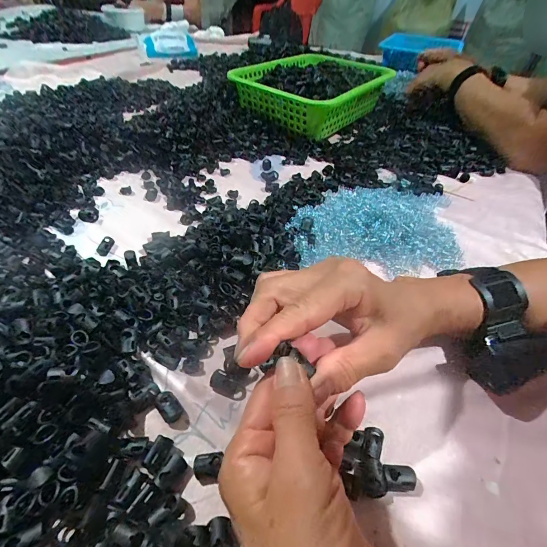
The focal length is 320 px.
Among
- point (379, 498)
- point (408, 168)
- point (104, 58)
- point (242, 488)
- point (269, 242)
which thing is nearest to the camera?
point (242, 488)

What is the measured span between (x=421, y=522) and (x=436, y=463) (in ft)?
0.13

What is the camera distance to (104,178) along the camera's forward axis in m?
0.45

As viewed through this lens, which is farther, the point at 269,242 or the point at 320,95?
the point at 320,95

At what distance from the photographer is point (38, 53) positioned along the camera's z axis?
0.85 metres

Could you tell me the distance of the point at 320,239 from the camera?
1.202 ft

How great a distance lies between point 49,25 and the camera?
99.6 centimetres

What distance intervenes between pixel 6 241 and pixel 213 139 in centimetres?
31.7

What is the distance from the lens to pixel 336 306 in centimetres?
19.4

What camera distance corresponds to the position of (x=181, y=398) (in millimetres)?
234

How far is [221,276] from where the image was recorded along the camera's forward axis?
0.30m

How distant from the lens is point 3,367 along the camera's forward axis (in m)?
0.22

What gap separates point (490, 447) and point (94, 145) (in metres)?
0.57

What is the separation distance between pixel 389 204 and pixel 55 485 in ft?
1.35

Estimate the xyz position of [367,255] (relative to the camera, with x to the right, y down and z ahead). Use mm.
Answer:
(105, -20, 359)

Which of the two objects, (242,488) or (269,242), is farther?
(269,242)

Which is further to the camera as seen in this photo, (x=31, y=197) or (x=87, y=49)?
(x=87, y=49)

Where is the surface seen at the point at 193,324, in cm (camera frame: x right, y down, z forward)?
(-7.1, 4.5, 28.4)

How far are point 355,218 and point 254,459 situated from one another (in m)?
0.29

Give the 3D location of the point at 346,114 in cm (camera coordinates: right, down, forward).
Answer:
(13.0, -28.3, 57.0)

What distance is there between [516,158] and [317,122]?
0.32 meters

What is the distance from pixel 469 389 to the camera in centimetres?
25.2

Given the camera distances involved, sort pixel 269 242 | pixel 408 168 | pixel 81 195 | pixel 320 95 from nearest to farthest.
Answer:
1. pixel 269 242
2. pixel 81 195
3. pixel 408 168
4. pixel 320 95
